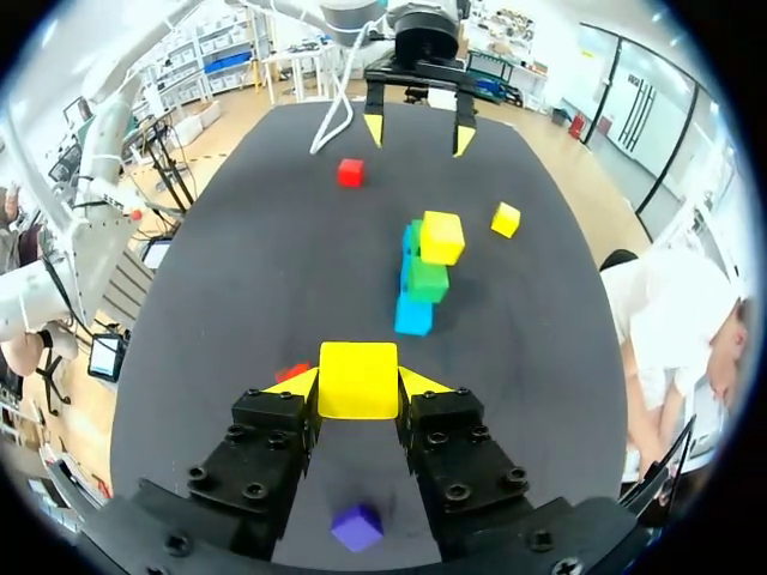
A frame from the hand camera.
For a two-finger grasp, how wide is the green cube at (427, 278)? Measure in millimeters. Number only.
33
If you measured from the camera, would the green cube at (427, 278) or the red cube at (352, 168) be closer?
green cube
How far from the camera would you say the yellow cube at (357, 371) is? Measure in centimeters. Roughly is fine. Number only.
8
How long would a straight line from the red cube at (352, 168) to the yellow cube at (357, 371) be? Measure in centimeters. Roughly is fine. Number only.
31
